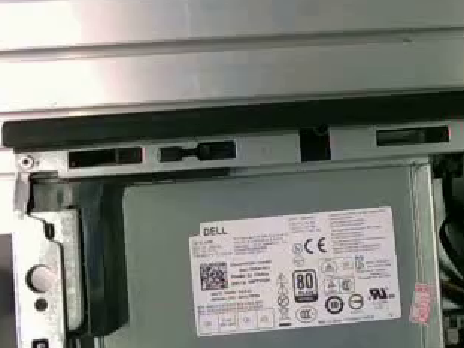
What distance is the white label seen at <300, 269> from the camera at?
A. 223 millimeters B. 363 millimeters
A
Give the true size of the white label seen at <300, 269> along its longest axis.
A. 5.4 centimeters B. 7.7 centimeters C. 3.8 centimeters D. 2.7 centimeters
B
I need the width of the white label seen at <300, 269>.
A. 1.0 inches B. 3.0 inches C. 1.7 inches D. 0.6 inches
C
